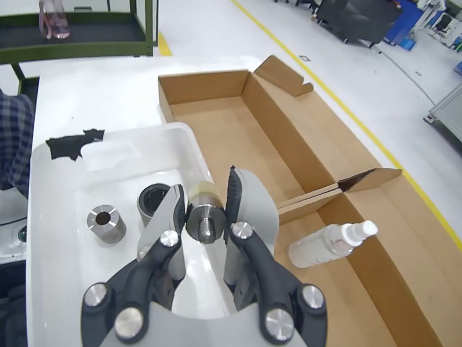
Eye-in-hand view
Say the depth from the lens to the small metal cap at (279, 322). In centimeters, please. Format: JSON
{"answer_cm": 5.5}
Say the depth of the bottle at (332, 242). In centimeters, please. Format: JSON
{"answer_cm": 22.9}
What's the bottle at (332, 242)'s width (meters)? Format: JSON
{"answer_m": 0.040}
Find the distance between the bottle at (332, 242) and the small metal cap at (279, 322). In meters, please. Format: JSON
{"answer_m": 0.213}
